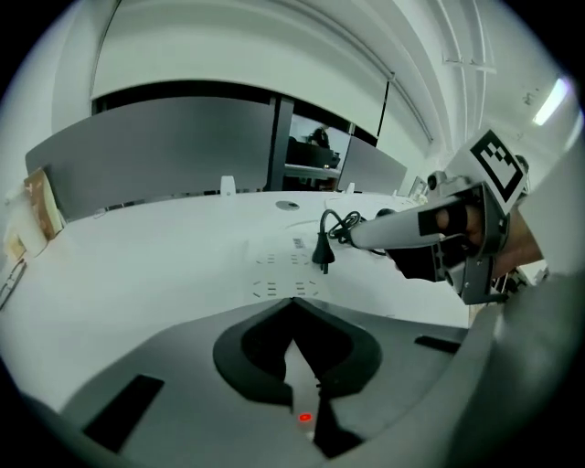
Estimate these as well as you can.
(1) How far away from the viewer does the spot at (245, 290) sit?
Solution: 0.150 m.
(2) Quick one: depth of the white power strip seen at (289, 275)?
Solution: 0.179 m.
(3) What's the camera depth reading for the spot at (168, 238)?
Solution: 0.191 m.
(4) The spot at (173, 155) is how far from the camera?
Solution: 0.245 m.
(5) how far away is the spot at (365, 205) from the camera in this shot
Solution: 0.525 m.
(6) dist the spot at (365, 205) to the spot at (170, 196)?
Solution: 0.673 m.
